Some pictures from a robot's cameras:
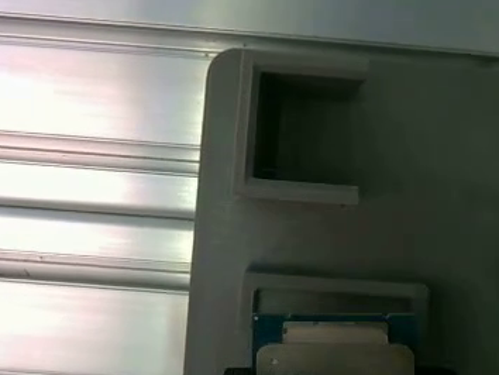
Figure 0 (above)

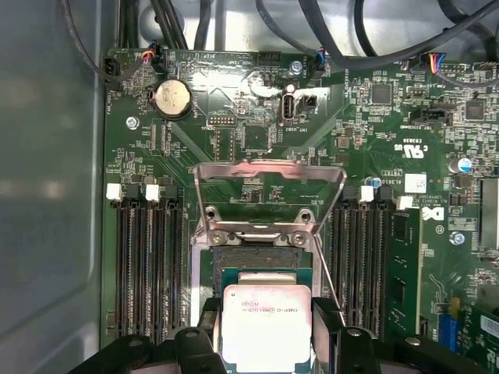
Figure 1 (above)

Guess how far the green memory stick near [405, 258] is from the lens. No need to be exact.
Its depth is about 16 cm.
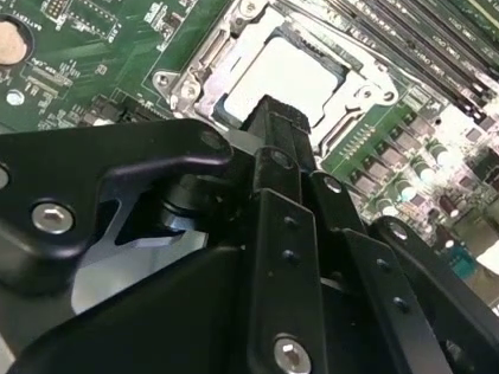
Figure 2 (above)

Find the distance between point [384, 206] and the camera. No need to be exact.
Roughly 26 cm.
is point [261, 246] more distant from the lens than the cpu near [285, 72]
nope
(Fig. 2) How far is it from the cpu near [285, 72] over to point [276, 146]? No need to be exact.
roughly 9 cm
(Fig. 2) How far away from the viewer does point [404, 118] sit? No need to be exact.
Depth: 24 cm.
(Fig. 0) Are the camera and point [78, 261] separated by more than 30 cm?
nope
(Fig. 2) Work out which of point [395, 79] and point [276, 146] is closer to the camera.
Point [276, 146] is closest.
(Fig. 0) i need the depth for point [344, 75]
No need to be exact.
Its depth is about 15 cm.
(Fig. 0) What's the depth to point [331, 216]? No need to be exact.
18 cm or so.
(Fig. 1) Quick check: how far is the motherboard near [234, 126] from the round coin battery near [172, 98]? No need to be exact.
I get 4 cm.
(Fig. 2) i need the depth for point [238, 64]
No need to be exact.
21 cm, roughly.
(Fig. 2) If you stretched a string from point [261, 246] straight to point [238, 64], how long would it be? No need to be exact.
My estimate is 14 cm.
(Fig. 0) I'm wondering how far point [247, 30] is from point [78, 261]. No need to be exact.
10 cm
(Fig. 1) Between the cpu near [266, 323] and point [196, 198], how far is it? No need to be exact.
It comes to 8 cm.
